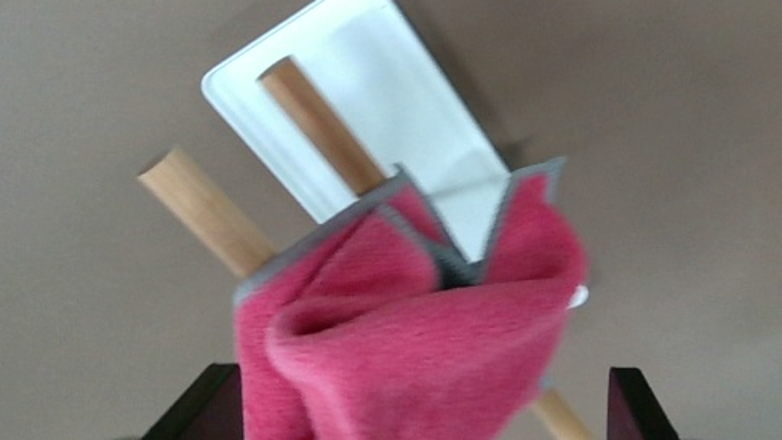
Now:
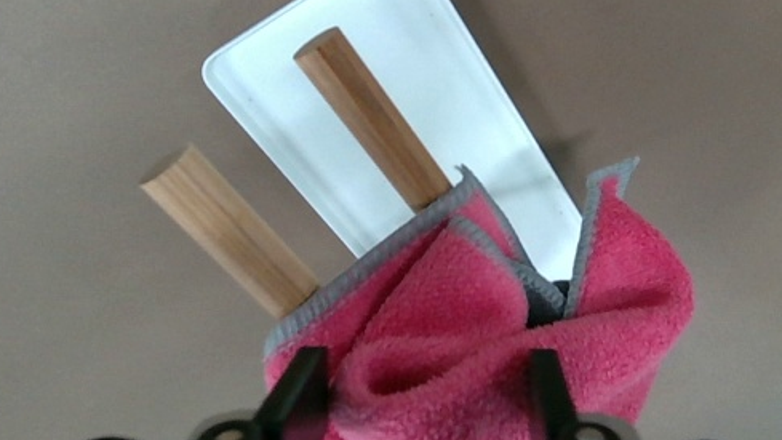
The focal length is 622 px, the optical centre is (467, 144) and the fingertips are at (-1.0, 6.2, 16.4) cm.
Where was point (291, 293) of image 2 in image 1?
[252, 260]
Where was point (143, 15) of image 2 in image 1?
[153, 38]
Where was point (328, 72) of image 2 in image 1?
[285, 90]
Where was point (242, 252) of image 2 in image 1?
[215, 227]
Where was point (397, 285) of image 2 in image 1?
[331, 256]
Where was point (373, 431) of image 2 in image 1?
[293, 361]
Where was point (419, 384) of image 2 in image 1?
[328, 328]
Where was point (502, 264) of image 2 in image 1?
[416, 241]
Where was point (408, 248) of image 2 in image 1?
[345, 228]
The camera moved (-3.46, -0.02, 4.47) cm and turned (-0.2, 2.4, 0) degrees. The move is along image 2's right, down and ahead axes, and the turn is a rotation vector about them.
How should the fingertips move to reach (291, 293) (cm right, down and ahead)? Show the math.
Match in image 1: (252, 260)
Lens distortion: small
With the camera's turn undone = (252, 260) rotated by (0.2, -2.4, 0) degrees = (223, 260)
Shift in x = 223 - 291 = -68 px
Pixels from centre = 223 - 467 = -244 px
Depth = (focal length * move right - pixels from centre * move ahead) / shift = (622 * (-3.46) - (-244) * 4.47) / (-68) = (-2152.12 - (-1090.68)) / (-68) = -1061.44 / (-68) = 15.6 cm
Right of the camera = (x - centre x) * depth / focal length = (291 - 467) * 15.6 / 622 = -4.4 cm
Down from the camera = (y - centre y) * depth / focal length = (293 - 144) * 15.6 / 622 = 3.7 cm
Offset = (right, down, depth) - fingertips = (-4.4, 3.7, 15.6) - (-1.0, 6.2, 16.4) = (-3.4, -2.5, -0.8) cm
Between the fingers? no
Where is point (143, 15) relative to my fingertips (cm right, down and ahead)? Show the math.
Match in image 1: (153, 38)
Lens distortion: small
With the camera's turn undone = (153, 38) rotated by (0.2, -2.4, 0) degrees = (119, 33)
Shift in x = 119 - 143 = -24 px
Pixels from centre = 119 - 467 = -348 px
Depth = (focal length * move right - pixels from centre * move ahead) / shift = (622 * (-3.46) - (-348) * 4.47) / (-24) = (-2152.12 - (-1555.56)) / (-24) = -596.56 / (-24) = 24.9 cm
Right of the camera = (x - centre x) * depth / focal length = (143 - 467) * 24.9 / 622 = -13.0 cm
Down from the camera = (y - centre y) * depth / focal length = (15 - 144) * 24.9 / 622 = -5.2 cm
Offset = (right, down, depth) - fingertips = (-13.0, -5.2, 24.9) - (-1.0, 6.2, 16.4) = (-12.0, -11.4, 8.5) cm
Between the fingers? no
